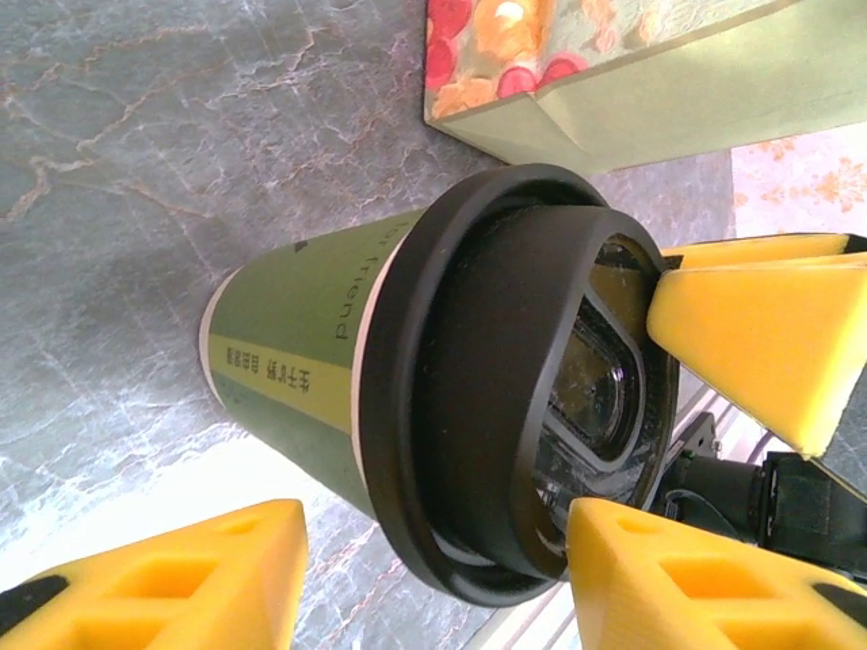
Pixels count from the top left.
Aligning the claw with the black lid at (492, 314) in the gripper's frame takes 9 millimetres to the right and 36 millimetres up.
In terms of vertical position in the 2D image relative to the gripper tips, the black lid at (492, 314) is further up.
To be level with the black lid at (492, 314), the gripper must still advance 9 millimetres.
